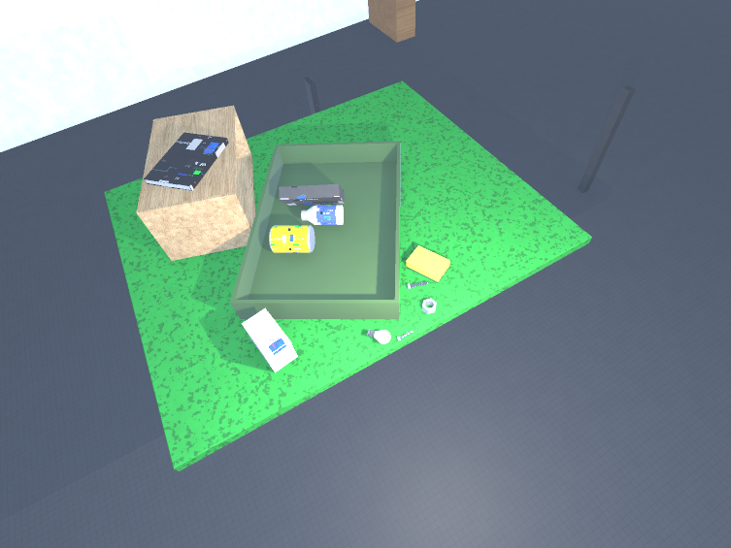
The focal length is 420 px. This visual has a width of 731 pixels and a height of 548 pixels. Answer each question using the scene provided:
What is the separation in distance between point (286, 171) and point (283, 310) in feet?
1.849

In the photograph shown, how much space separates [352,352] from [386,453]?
0.678 metres

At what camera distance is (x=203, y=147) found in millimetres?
1148

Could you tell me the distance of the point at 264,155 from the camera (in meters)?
1.442

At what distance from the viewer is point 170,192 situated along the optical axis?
1.074 metres

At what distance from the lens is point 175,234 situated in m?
1.117

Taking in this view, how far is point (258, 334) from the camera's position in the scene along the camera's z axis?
0.937 meters

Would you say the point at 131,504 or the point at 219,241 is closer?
the point at 219,241

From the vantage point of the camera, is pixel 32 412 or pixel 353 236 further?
pixel 32 412

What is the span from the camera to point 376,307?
3.229 feet

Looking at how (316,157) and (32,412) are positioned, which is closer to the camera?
(316,157)

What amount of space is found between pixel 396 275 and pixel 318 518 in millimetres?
907

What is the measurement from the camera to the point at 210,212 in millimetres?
1083

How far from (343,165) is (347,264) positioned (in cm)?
41.1

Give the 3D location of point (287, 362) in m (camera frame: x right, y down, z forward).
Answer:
(-0.180, 0.204, 0.972)

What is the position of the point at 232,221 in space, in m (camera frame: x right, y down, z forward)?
(-0.354, -0.139, 1.121)

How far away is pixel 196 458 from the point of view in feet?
2.891
